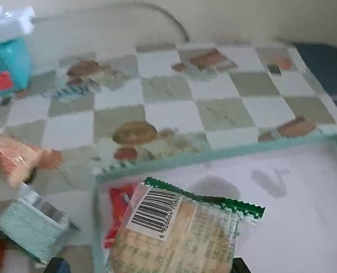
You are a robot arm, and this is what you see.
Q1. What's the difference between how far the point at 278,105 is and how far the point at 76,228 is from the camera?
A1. 4.8 in

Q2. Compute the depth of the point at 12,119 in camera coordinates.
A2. 14.4 in

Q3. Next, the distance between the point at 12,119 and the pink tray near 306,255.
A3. 16.1 in

